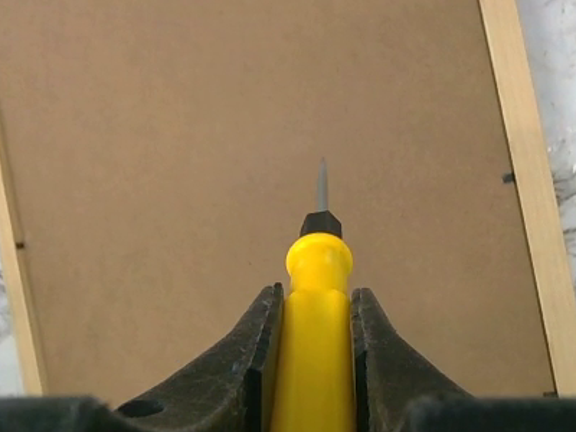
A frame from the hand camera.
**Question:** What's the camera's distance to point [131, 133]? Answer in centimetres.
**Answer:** I'd estimate 34.4cm.

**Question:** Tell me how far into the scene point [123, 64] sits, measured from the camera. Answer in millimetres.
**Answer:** About 346mm.

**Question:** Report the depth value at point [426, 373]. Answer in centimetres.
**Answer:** Close to 8.8cm.

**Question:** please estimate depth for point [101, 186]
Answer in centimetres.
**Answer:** Its depth is about 35.5cm.

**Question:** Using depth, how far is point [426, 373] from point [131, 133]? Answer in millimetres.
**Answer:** About 290mm apart.

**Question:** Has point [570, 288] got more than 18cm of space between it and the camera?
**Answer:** Yes

